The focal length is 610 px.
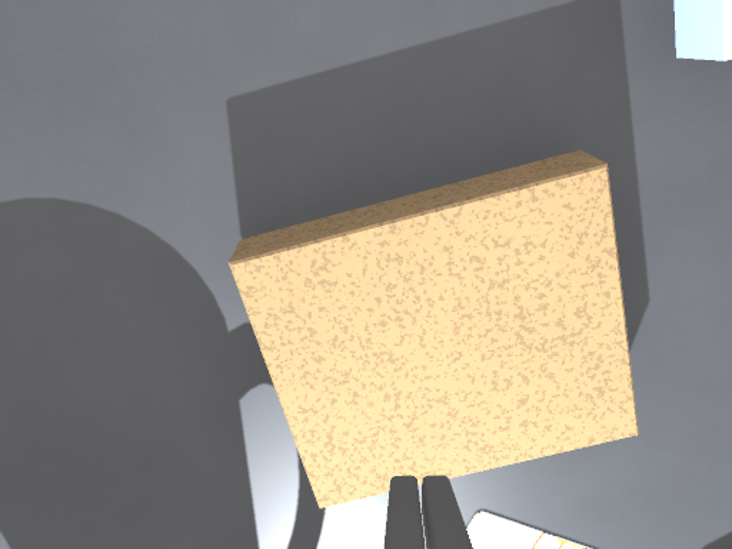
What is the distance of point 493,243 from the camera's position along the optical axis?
0.177 m

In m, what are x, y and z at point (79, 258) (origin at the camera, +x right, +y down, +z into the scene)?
(-0.094, -0.005, 0.200)

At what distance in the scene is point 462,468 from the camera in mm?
206

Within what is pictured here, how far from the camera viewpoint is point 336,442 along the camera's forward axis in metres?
0.201

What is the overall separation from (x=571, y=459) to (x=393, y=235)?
0.408ft

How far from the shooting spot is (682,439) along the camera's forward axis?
233mm

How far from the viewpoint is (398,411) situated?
0.197 meters

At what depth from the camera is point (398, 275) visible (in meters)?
0.180

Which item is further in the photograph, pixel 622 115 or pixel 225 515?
pixel 225 515

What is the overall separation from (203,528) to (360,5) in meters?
0.200

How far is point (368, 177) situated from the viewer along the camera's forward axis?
19.3cm

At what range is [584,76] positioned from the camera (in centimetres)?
18.4

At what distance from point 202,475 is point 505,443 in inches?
4.51

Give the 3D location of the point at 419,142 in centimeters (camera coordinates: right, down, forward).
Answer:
(1.7, -4.1, 18.9)

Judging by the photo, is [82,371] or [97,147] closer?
[97,147]

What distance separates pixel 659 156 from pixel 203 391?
0.567 ft
